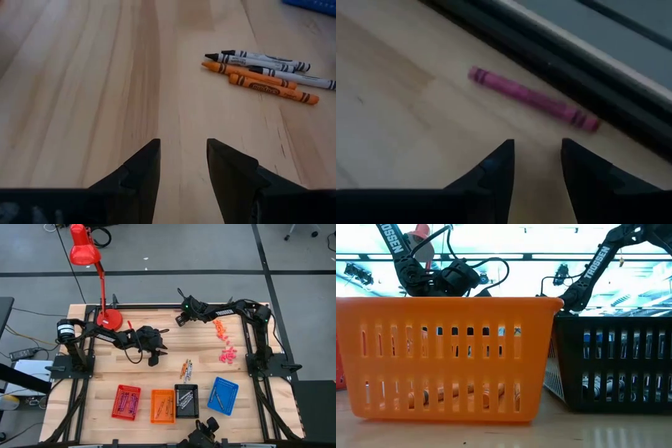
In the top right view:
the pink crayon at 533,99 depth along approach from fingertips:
2 cm
